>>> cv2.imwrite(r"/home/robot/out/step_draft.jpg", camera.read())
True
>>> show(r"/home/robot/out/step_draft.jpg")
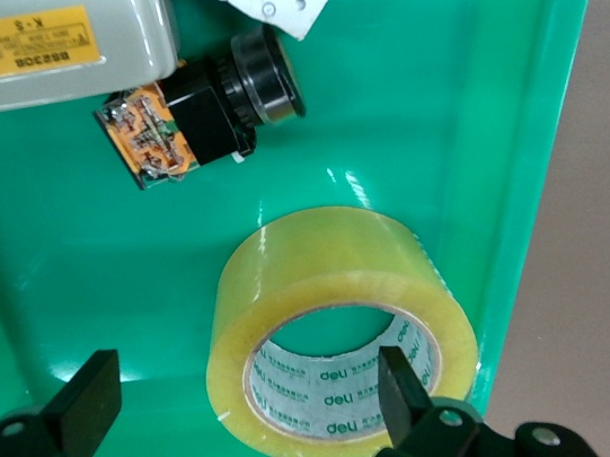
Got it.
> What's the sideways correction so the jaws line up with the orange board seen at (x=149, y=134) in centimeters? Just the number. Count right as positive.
-3.4
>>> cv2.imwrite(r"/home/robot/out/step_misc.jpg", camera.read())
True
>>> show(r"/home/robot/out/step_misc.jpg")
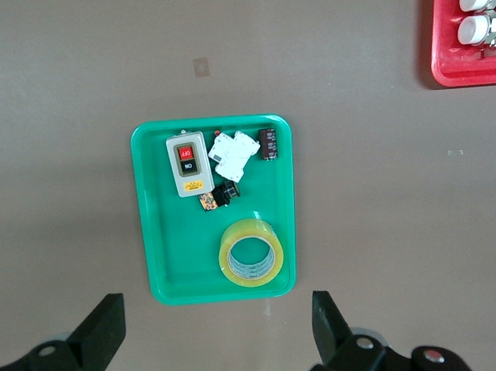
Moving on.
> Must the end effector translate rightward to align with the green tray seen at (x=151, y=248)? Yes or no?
No
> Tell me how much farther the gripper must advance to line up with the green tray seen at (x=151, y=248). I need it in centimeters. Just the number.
38.2
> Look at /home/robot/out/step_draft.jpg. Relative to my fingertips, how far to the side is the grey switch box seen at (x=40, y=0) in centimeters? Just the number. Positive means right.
-4.9
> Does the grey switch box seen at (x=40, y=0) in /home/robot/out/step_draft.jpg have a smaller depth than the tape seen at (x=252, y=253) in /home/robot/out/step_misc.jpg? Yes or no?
Yes
